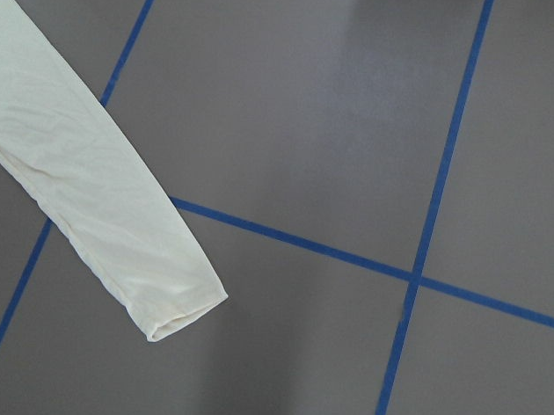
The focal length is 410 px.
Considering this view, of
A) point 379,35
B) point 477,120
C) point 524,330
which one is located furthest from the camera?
point 379,35

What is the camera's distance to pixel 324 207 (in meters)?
0.444

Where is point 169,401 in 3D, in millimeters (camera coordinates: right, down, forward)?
(-109, 196, 410)

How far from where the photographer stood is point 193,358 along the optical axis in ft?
1.373

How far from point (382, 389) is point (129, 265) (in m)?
0.291

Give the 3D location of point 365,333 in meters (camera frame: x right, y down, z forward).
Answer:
(0.090, 0.128, 0.415)

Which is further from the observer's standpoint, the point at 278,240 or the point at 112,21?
the point at 112,21

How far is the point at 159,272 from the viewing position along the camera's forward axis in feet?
1.431

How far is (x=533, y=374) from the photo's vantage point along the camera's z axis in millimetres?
399

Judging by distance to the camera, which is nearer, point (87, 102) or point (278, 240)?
point (278, 240)

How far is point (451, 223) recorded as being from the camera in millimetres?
433

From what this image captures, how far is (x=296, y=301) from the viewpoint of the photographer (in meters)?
0.425

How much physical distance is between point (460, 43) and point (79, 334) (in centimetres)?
53.8

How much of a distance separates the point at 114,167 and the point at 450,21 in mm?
432

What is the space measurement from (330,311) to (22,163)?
0.392 m

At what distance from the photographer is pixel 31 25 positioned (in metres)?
0.517

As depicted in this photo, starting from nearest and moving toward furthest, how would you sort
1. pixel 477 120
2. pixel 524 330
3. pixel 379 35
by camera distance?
pixel 524 330
pixel 477 120
pixel 379 35

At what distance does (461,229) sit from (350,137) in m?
0.154

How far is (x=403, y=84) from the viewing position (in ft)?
1.540

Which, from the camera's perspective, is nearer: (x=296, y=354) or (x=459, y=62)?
(x=296, y=354)

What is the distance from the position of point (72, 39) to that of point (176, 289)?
344 mm

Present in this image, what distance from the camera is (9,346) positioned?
430 mm

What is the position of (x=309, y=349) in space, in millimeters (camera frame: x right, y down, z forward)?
(34, 144, 414)
